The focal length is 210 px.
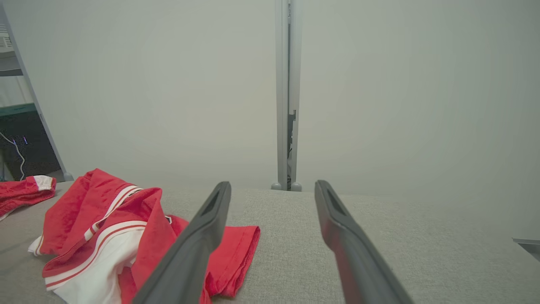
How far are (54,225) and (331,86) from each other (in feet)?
2.196

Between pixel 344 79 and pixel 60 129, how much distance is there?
1.111 metres

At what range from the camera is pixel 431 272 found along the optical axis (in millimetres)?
253

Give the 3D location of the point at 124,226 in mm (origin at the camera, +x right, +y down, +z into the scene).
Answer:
(-184, 72, 261)

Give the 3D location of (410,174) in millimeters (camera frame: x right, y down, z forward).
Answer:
(462, 16, 680)

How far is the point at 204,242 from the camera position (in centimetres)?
7.5

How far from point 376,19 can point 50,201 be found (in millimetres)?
890

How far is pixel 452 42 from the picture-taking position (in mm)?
521

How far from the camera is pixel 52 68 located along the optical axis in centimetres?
73.4

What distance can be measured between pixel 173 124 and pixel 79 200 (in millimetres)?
501

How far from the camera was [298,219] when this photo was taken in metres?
0.356

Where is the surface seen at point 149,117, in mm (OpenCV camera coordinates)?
(-436, -188, 751)

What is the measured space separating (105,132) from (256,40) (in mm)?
682

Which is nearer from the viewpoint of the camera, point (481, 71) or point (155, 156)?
point (481, 71)

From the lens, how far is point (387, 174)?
0.696 metres

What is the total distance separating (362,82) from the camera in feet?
1.971

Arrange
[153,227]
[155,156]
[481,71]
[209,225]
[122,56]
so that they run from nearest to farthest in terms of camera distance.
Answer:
[209,225]
[153,227]
[481,71]
[122,56]
[155,156]

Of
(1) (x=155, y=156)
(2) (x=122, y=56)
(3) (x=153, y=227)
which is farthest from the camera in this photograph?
(1) (x=155, y=156)

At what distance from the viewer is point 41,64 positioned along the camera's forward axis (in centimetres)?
73.3

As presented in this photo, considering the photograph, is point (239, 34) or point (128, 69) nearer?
point (239, 34)

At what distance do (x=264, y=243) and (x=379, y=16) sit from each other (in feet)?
2.061

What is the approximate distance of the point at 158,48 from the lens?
65.1cm

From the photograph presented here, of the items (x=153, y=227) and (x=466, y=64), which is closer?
(x=153, y=227)
